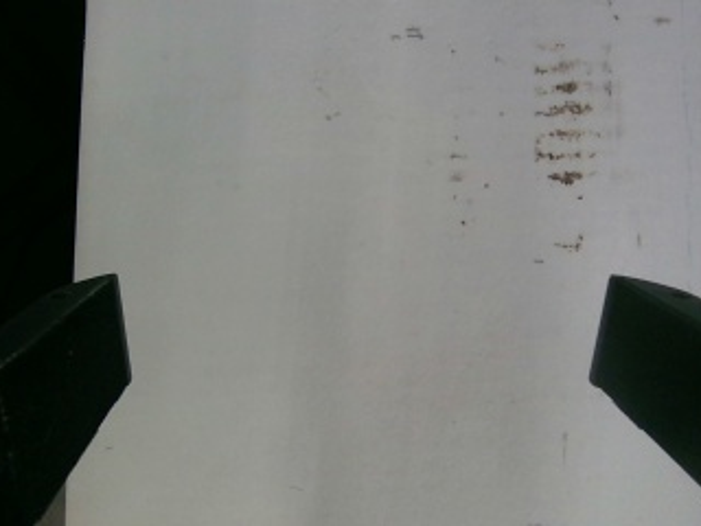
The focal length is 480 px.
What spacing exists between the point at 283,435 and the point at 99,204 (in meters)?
0.140

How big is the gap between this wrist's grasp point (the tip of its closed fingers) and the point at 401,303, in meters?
0.120

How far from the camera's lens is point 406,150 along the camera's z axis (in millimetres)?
233

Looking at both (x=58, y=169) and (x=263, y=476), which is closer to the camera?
(x=263, y=476)

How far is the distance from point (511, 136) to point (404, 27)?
2.97 inches

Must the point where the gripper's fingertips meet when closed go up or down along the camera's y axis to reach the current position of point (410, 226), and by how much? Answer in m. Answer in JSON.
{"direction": "up", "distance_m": 0.026}

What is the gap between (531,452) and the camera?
233 millimetres

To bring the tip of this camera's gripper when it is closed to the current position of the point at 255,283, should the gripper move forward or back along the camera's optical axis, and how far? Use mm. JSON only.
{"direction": "forward", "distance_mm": 111}

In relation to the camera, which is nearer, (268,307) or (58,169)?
(268,307)

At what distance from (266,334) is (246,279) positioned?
2.8 centimetres

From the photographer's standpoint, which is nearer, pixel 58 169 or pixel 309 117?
pixel 309 117

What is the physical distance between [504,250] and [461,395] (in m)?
0.072

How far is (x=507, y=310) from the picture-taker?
0.235 meters

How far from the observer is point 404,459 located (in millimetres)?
226

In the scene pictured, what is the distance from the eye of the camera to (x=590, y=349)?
238mm

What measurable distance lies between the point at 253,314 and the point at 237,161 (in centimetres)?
7.4

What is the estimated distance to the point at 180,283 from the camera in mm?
220

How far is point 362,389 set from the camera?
0.742ft

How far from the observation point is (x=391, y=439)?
8.91 inches

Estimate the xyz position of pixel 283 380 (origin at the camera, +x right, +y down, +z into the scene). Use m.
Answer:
(-0.032, 0.055, 0.223)

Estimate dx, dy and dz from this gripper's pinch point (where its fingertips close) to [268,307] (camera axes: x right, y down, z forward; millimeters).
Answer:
(-39, 13, 111)

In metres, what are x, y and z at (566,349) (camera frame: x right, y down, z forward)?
(0.103, 0.042, 0.237)

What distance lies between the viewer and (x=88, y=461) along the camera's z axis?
21.2cm

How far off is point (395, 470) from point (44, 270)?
249 millimetres

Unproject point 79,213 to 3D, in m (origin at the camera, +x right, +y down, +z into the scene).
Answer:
(-0.130, -0.024, 0.218)
